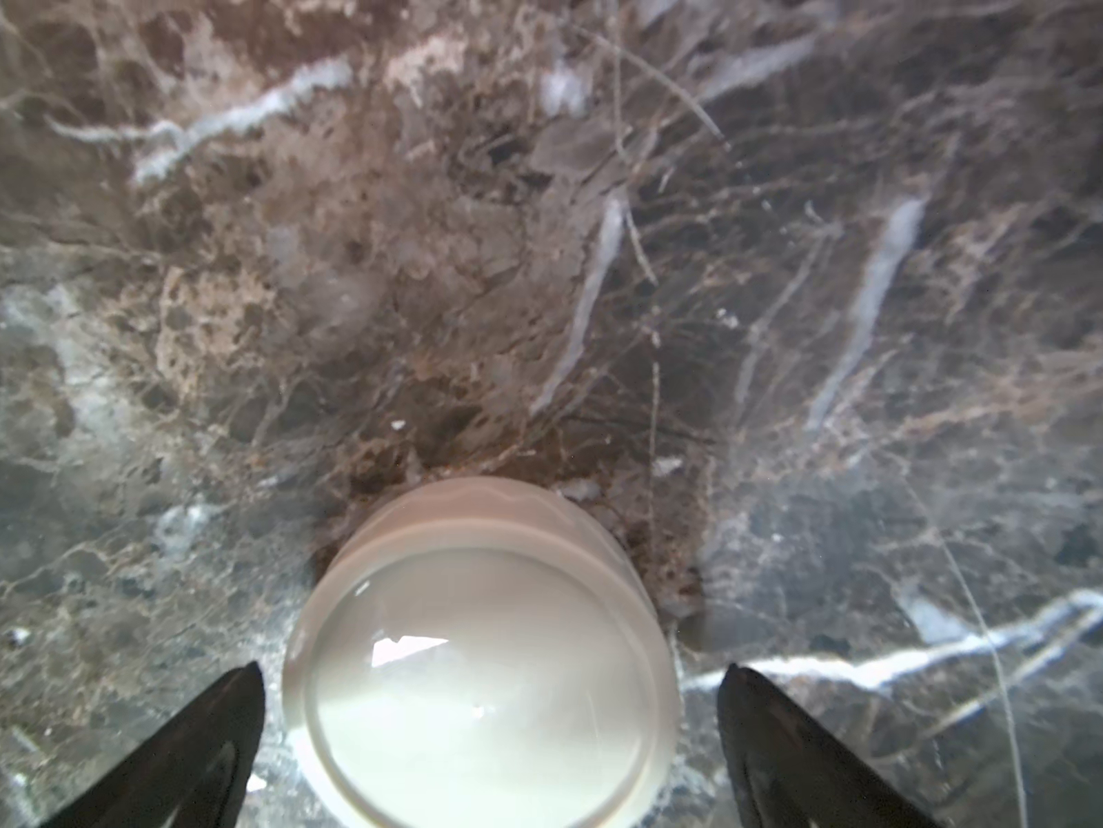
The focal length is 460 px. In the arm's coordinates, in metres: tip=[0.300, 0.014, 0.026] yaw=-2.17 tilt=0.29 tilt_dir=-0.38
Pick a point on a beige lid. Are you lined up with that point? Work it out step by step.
Beige lid: pixel (476, 716)
Spot straight below the gripper: (489, 690)
Gap right in the image ≈ -0.002 m
Gap up in the image ≈ -0.002 m
Image right, in the arm's axes = (cos(yaw), sin(yaw)) = (cos(-2.17), sin(-2.17)) = (-0.564, -0.826)
Image up, in the arm's axes = (-sin(yaw), cos(yaw)) = (0.826, -0.564)
Move = gap right × image right + gap up × image up = -0.002 × (-0.564, -0.826) + (-0.002) × (0.826, -0.564) = (-0.001, 0.003) m
Goal = tip + move = (0.300, 0.014) + (-0.001, 0.003) = (0.299, 0.017) m
Length of the move = √((-0.001)² + 0.003²) = 0.003 m
Lined up (within 0.02 m)? 0.003 < 0.02, so yes
